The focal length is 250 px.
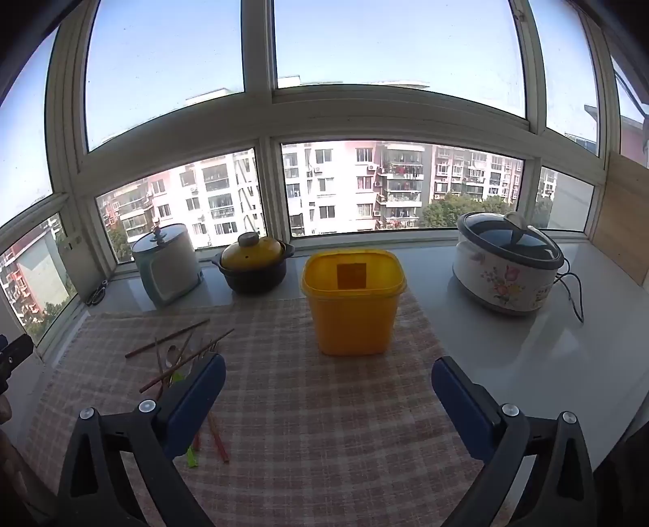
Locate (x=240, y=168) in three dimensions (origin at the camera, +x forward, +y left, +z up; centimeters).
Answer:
(60.3, 23.6, 31.2)

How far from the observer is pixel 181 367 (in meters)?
0.380

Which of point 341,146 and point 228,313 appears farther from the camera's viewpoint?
point 341,146

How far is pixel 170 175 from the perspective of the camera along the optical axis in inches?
22.90

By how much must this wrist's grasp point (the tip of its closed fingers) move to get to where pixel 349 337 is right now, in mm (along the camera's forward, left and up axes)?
(236, -33, -46)

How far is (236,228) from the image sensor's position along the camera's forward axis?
2.316ft

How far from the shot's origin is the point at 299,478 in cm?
23.5

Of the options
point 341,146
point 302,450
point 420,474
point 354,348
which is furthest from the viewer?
point 341,146

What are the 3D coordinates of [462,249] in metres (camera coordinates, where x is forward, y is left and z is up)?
(0.449, -0.274, 0.066)

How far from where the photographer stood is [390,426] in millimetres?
288

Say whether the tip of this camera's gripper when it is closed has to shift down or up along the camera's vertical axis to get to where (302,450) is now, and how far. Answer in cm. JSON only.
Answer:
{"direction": "down", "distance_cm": 18.0}

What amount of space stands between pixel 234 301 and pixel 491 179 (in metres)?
0.878

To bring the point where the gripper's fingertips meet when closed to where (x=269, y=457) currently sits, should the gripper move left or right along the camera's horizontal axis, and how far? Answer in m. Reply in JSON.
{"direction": "left", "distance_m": 0.075}

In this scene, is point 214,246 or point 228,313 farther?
point 214,246

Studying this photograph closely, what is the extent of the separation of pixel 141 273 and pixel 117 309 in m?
0.227

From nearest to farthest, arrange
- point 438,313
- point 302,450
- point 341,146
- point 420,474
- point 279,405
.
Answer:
point 420,474 < point 302,450 < point 279,405 < point 438,313 < point 341,146

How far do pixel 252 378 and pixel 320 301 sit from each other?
177 millimetres

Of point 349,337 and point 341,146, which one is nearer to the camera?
point 349,337

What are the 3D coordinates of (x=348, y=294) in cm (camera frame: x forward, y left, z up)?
(31.1, -2.7, -1.6)

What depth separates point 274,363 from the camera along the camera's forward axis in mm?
394

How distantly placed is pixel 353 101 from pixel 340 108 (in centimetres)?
3.8

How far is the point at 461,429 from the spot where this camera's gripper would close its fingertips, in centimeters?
7.8

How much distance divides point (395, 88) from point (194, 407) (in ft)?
2.449

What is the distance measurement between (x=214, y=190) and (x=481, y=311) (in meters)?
0.748

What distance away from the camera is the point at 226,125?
482mm

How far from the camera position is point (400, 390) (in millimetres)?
334

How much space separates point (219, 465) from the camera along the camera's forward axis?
0.243m
